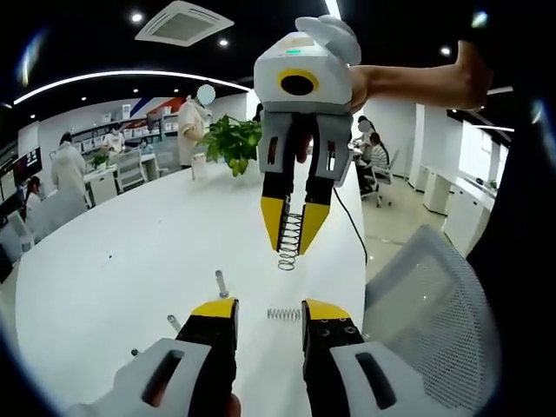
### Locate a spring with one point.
288,248

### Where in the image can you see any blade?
No blade visible.

